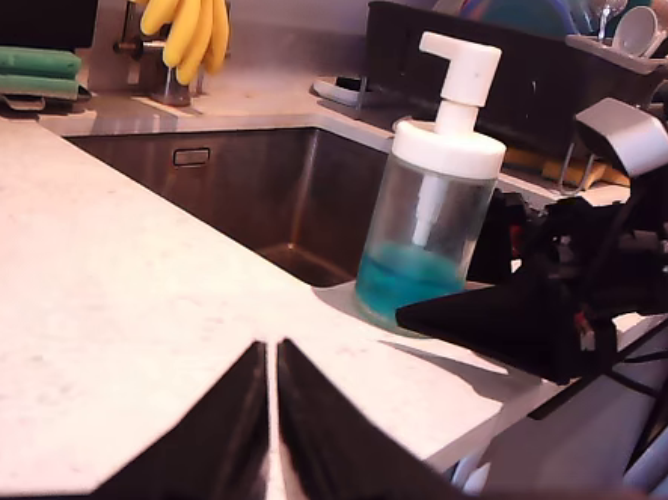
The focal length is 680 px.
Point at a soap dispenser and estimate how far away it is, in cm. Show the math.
Location: (441, 175)
Endpoints: (385, 173), (489, 201)
Span in the image = sqrt((489 - 385)^2 + (201 - 173)^2) = 108 px
Actual span ≈ 5.8 cm
Depth = focal length * actual span / span in the image = 680 * 5.8 / 108 = 36.5 cm
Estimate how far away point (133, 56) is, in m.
0.897
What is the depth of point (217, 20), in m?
0.726
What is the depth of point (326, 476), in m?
0.083
